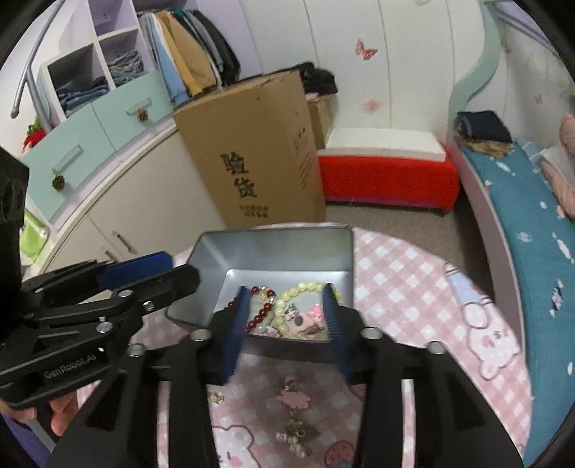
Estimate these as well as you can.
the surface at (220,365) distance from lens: 6.3 cm
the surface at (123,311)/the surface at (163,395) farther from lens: the surface at (163,395)
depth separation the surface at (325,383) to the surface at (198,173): 78.4 cm
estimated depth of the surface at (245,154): 77.2 cm
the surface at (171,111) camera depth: 81.6 cm
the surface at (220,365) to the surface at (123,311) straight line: 5.3 cm
